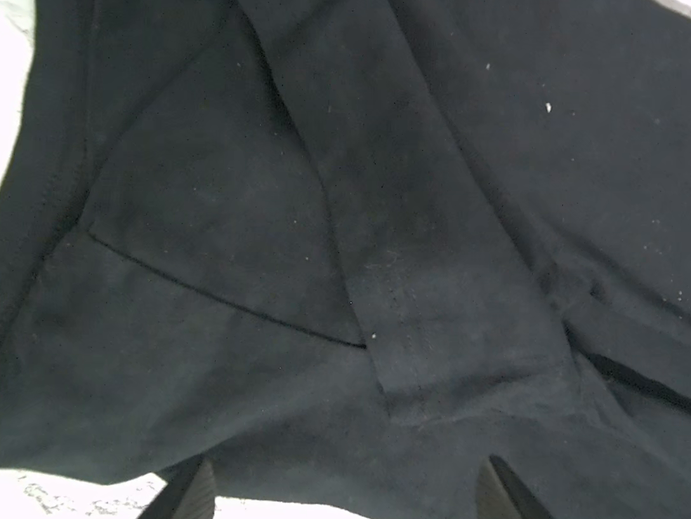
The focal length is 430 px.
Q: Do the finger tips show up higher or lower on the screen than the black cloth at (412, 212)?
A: The finger tips are lower in the picture.
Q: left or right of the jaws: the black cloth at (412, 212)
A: Easy: right.
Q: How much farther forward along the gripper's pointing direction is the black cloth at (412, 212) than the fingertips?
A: That'd be 7.1 cm.
